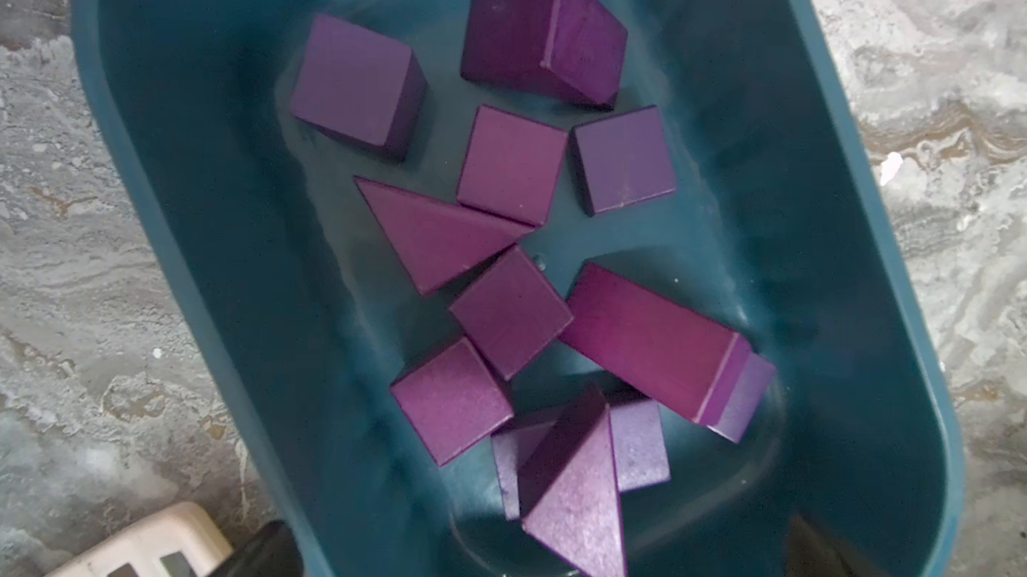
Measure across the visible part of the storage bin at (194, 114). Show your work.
Actual size ≈ 16.2 cm
Edge pixels: (206, 358), (855, 120)
Size in pixels = √((855 − 206)² + (358 − 120)²) = 691 px
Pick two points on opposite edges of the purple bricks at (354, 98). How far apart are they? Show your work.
Actual size ≈ 3.1 cm
Edge pixels: (340, 137), (379, 33)
Size in pixels = √((379 − 340)² + (137 − 33)²) = 111 px
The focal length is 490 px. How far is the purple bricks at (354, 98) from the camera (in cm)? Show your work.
Distance from the camera = focal length × actual size / size in pixels = 490 × 3.1 / 111 = 13.7 cm
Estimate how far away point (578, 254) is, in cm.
18.1
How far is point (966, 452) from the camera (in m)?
0.199
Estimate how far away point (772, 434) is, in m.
0.188
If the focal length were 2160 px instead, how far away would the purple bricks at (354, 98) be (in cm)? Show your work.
Distance from the camera = focal length × actual size / size in pixels = 2160 × 3.1 / 111 = 60.3 cm
